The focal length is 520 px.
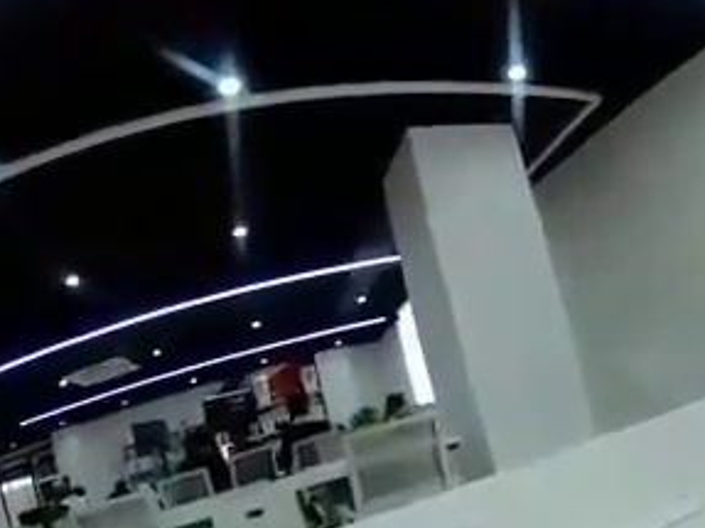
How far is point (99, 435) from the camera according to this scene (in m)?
5.147

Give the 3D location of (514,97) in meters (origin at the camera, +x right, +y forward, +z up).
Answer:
(0.955, 3.165, 1.121)

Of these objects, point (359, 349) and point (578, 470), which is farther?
point (359, 349)

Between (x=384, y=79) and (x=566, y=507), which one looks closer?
(x=566, y=507)

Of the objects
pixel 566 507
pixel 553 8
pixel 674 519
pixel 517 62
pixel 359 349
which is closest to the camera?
pixel 674 519

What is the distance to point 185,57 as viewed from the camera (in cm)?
247.5

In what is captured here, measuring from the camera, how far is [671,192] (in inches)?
104.47

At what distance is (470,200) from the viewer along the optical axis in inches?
117.18

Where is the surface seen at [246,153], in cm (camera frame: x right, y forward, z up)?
(-75.0, 345.7, 76.2)

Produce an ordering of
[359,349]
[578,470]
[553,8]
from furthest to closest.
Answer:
1. [359,349]
2. [553,8]
3. [578,470]

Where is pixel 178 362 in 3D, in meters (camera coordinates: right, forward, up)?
(-1.986, 5.517, -0.941)

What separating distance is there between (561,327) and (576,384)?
0.340 metres

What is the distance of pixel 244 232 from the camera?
4.320 metres

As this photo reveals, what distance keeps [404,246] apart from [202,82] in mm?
1645

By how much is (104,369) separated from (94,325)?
65.9cm

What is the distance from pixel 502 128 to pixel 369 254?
6.976ft

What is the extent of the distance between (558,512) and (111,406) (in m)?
5.741

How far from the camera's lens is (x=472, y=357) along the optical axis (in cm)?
264.8

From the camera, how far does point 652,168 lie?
281.2 cm

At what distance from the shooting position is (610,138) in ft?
10.396

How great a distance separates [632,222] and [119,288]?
4.327 metres

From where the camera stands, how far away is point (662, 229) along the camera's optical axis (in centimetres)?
275.9

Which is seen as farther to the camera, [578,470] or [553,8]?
[553,8]
